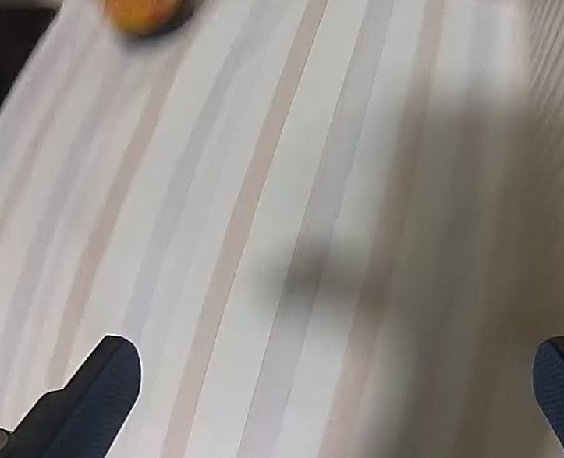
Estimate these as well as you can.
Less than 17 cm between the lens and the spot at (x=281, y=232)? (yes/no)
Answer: No
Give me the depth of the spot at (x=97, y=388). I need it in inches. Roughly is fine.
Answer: 3 in
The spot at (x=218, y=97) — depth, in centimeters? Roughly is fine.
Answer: 29 cm
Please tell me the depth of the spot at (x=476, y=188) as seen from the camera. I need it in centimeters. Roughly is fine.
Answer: 25 cm
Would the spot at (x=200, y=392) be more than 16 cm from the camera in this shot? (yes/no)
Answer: Yes
